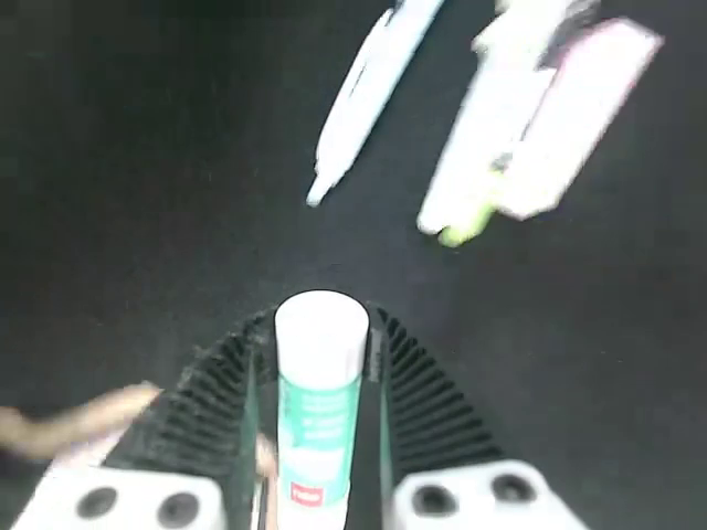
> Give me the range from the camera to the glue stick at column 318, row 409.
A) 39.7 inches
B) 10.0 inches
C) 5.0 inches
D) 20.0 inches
C)
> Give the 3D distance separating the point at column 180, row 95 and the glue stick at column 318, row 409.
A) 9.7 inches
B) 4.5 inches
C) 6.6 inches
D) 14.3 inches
B)
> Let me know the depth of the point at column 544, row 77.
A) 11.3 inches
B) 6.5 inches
B)
